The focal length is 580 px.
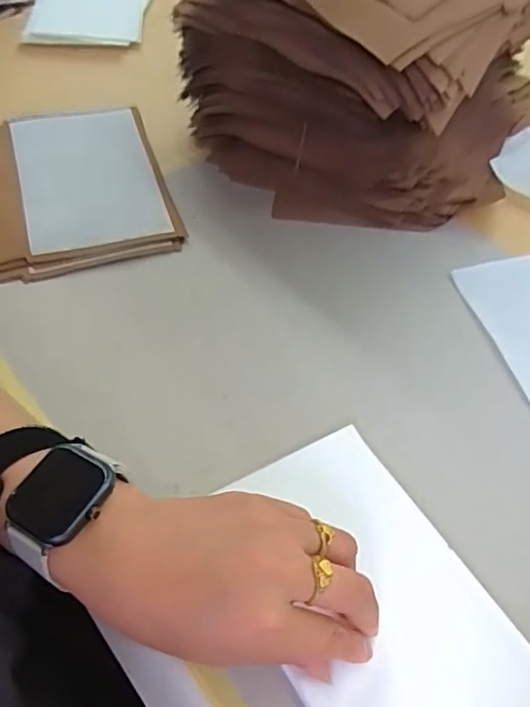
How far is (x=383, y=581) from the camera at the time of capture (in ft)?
0.982

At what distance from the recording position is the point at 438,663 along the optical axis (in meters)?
0.277

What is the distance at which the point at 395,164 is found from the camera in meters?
0.471

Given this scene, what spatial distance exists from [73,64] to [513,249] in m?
0.476

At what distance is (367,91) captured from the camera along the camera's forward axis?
41.7cm

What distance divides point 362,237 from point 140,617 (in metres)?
0.352

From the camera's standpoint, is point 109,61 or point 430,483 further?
point 109,61

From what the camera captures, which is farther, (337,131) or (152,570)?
(337,131)

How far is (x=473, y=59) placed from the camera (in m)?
0.421

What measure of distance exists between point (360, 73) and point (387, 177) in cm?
8.7

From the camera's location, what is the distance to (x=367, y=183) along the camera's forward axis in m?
0.483

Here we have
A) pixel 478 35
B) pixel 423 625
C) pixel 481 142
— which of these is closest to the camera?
pixel 423 625

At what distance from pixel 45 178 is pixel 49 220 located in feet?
0.141

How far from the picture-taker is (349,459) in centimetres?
34.0

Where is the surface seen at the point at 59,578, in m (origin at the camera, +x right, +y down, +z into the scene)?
(-0.092, 0.102, 0.241)

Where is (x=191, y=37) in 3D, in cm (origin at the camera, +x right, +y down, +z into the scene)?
(-6.0, -23.4, 49.1)

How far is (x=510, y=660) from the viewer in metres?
0.278

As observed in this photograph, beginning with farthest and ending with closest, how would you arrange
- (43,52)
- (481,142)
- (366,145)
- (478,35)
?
(43,52), (481,142), (366,145), (478,35)

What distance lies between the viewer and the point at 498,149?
0.537 metres

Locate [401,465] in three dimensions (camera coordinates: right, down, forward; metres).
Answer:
(0.084, 0.072, 0.367)

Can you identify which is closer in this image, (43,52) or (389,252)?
(389,252)

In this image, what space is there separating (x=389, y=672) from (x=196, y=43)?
465mm

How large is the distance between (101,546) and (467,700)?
0.624 feet
